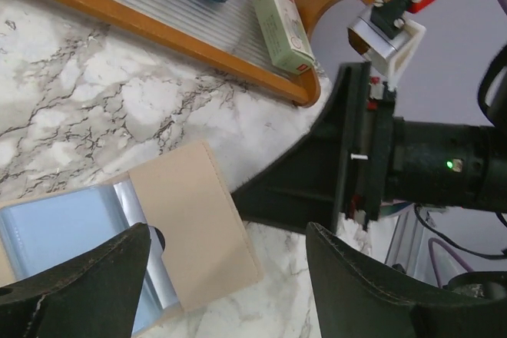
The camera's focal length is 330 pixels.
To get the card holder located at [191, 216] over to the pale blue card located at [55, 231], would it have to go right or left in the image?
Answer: Left.
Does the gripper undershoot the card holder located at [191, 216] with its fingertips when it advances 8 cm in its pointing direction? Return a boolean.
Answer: False
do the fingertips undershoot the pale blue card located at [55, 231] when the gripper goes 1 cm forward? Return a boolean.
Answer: True
